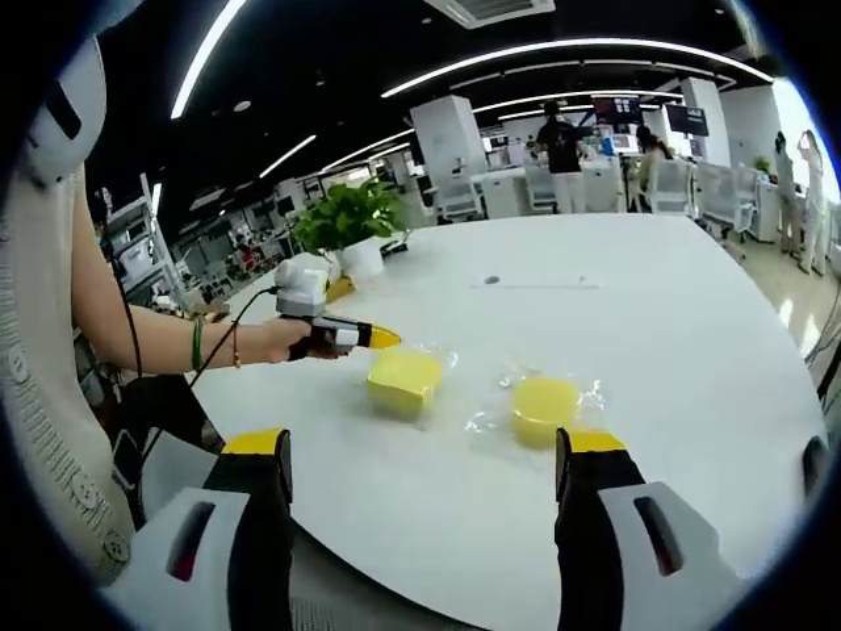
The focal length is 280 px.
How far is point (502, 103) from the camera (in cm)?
486.4
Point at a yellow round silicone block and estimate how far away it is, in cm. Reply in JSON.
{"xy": [545, 402], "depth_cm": 26.3}
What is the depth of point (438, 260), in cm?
85.2
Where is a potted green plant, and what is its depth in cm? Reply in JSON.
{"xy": [348, 224], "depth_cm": 73.6}
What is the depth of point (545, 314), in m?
0.46
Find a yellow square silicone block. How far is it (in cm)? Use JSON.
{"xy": [404, 376], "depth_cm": 36.8}
